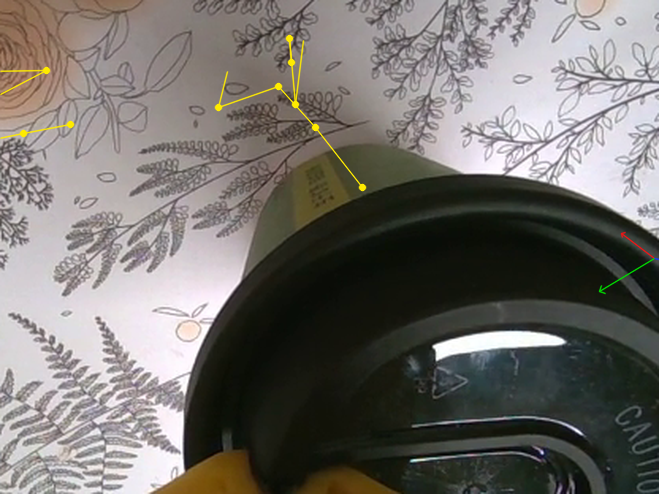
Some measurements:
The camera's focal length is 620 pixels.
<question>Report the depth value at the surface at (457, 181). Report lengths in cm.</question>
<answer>8.7</answer>
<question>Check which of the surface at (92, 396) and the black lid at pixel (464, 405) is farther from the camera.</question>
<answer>surface at (92, 396)</answer>
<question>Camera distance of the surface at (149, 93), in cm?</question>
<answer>17.9</answer>
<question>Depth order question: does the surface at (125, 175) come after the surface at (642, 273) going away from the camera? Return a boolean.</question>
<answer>true</answer>
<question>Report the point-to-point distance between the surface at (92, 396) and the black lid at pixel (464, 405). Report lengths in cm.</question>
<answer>16.0</answer>
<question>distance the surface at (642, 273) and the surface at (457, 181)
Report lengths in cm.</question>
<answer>3.4</answer>
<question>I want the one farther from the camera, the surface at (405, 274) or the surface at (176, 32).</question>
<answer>surface at (176, 32)</answer>
